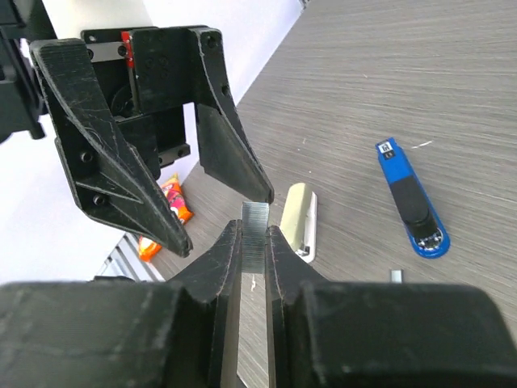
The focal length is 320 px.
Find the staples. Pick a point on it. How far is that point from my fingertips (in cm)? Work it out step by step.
Where the fingertips would meet: pixel (253, 232), depth ≈ 14.9 cm
Staples: pixel (256, 214), depth ≈ 15.0 cm
Forward = object depth − fingertip depth = 15.0 − 14.9 = 0.1 cm
Right of the fingertips ≈ 0.1 cm
Down from the fingertips ≈ -0.8 cm
Straight-line distance = √(forward² + right² + down²) = √(0.1² + 0.1² + (-0.8)²) = 0.8 cm
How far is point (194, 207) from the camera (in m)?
0.62
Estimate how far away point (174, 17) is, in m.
0.62
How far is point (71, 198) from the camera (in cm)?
62.9
